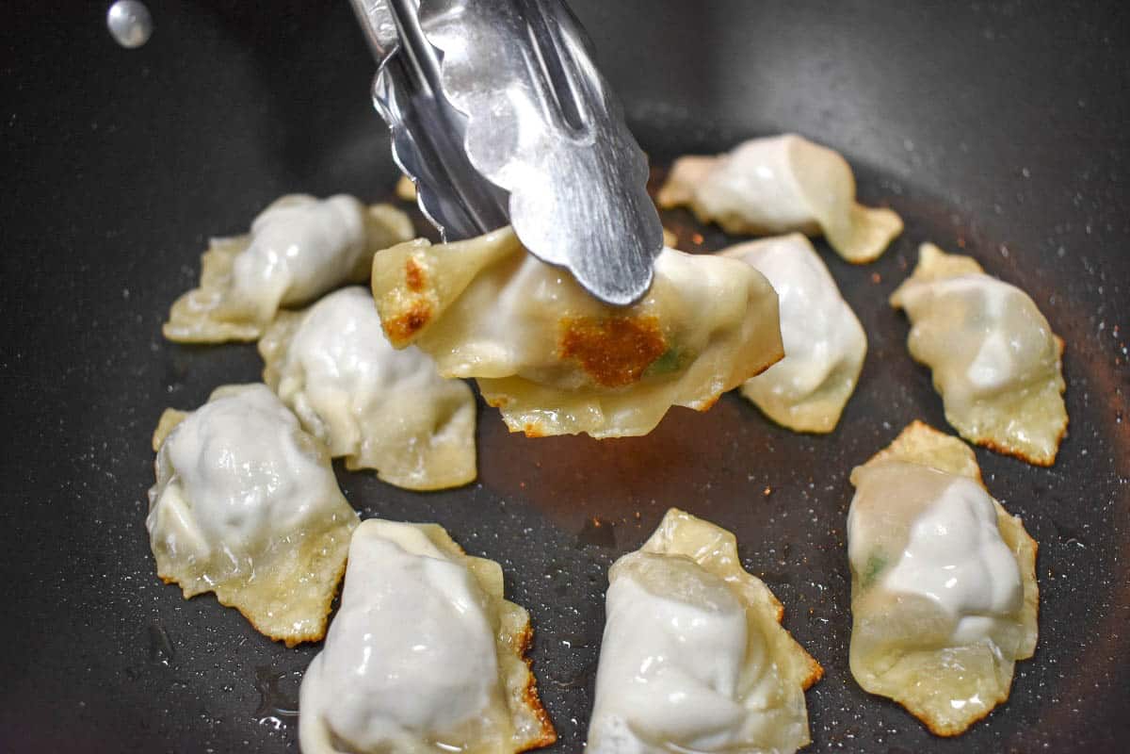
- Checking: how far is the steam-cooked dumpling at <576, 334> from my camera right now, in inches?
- 12.3 in.
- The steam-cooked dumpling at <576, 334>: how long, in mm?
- 83 mm.
